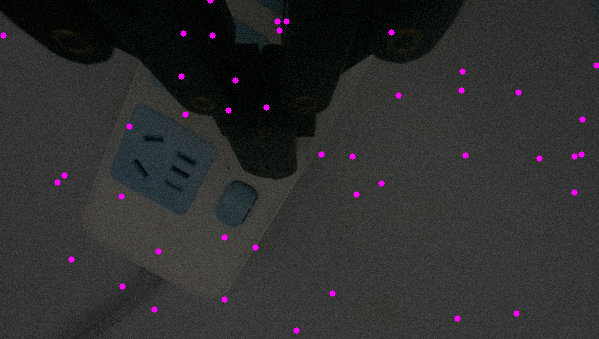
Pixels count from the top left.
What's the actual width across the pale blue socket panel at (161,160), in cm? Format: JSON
{"estimate_cm": 3.4}

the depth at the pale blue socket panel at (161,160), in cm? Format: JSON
{"estimate_cm": 11.6}

